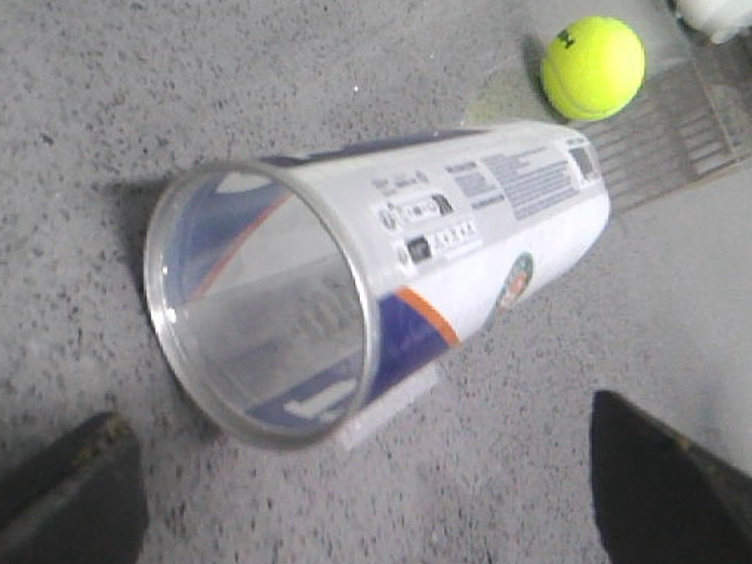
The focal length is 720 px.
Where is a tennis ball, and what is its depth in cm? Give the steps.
Pixel: (592, 65)
Endpoints: (542, 68), (644, 68)
Apparent span = 644 − 542 = 102 px
True span ≈ 6.5 cm
Depth = focal length × true span / apparent span = 720 × 6.5 / 102 = 45.9 cm
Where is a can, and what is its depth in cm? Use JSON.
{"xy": [264, 335], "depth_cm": 23.2}
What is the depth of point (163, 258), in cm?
20.6
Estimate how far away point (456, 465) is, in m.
0.290
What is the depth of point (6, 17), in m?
0.205
